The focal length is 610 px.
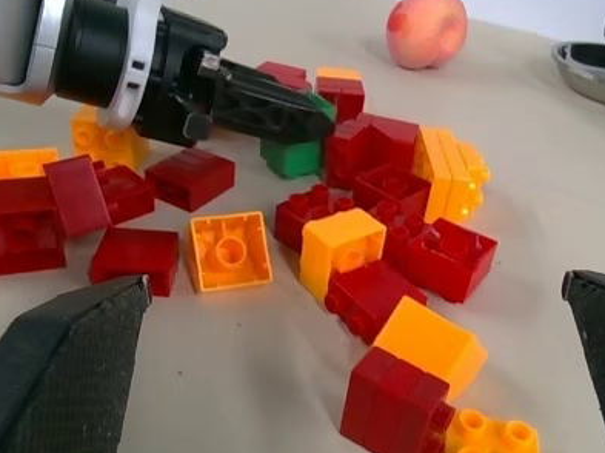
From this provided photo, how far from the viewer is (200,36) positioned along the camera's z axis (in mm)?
296

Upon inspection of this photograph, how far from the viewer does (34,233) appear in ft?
0.873

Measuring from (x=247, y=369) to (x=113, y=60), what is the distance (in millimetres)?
148

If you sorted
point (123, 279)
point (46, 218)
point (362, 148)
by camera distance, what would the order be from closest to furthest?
point (123, 279) < point (46, 218) < point (362, 148)

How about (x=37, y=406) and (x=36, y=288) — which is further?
(x=36, y=288)

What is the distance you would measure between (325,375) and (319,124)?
15.0cm

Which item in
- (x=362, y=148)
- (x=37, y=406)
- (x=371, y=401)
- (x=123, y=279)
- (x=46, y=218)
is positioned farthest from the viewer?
(x=362, y=148)

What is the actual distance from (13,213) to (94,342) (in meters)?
0.199

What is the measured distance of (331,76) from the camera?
1.413 feet

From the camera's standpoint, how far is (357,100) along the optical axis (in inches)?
16.12

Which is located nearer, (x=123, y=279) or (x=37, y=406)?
(x=37, y=406)

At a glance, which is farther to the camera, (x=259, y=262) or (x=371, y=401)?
(x=259, y=262)

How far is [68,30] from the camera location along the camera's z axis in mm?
265

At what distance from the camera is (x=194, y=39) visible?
293 mm

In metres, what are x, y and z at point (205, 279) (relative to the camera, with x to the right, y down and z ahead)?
(-0.042, 0.023, 0.267)

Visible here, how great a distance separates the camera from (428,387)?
197 millimetres

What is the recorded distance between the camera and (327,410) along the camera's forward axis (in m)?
0.225

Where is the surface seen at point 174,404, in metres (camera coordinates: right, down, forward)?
(-0.046, 0.065, 0.222)

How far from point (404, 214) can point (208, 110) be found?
11.3cm

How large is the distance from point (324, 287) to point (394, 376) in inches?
3.09

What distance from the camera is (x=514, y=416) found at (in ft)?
0.745

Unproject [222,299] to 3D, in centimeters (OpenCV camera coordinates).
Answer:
(-3.5, 3.3, 27.3)

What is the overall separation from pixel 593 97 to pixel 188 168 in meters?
0.395
